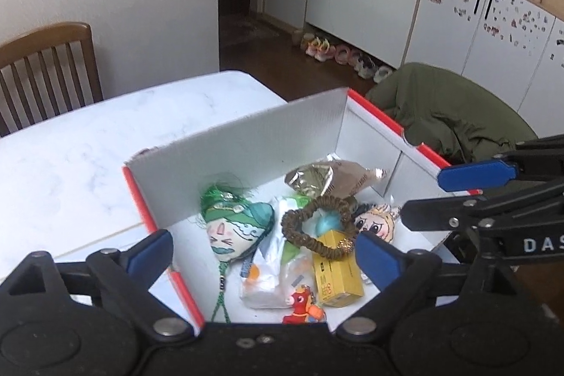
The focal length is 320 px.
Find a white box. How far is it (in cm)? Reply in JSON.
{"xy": [257, 148], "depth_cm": 36.2}
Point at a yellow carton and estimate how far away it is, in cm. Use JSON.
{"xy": [338, 278], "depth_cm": 27.4}
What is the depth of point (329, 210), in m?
0.331
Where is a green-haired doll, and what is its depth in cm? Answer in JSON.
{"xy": [238, 222], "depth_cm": 30.7}
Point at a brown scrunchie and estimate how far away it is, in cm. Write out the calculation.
Pixel: (293, 218)
Opposite edges: (308, 203), (334, 260)
Apparent size = sqrt((334 - 308)^2 + (260 - 203)^2) = 63 px
Actual size ≈ 5.9 cm
Depth = focal length * actual size / apparent size = 320 * 5.9 / 63 = 30.0 cm
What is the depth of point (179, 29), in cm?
120.8
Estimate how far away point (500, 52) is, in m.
1.300
